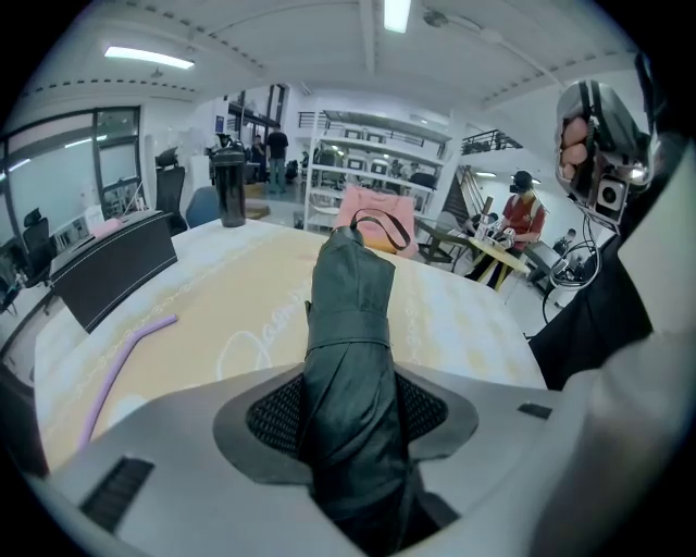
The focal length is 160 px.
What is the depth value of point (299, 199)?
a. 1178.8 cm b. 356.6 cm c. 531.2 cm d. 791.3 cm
b
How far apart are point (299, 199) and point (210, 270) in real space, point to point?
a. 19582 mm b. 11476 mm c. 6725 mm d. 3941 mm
d
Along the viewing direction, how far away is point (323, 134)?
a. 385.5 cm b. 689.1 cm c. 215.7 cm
c
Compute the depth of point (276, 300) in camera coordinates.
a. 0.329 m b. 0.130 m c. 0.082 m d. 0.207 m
d
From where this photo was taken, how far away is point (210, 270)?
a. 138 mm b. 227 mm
b
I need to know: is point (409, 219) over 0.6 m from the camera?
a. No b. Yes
b
